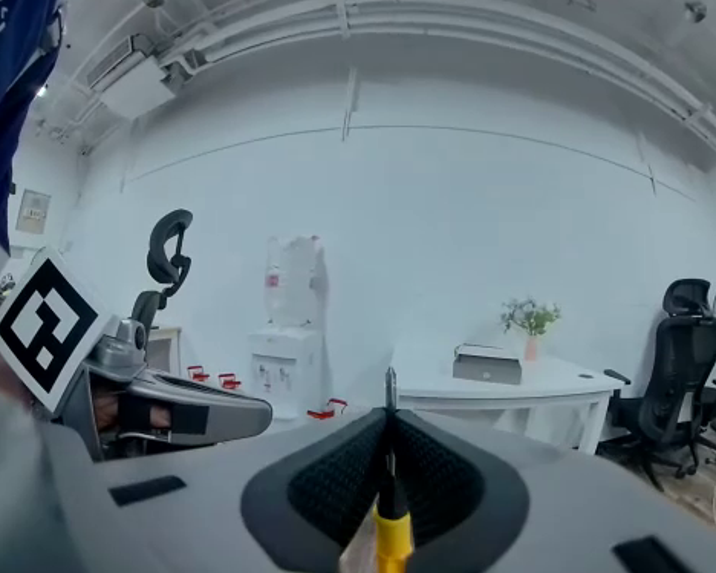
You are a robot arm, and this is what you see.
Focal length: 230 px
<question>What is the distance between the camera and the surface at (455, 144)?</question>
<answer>129.5 centimetres</answer>
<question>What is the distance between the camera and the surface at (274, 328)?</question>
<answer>115.7 centimetres</answer>
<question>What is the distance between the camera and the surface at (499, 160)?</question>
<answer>122.6 centimetres</answer>
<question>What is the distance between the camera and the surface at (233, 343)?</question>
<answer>149.6 centimetres</answer>
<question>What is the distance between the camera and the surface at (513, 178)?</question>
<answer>119.9 centimetres</answer>
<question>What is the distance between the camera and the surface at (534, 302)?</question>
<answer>93.3 centimetres</answer>
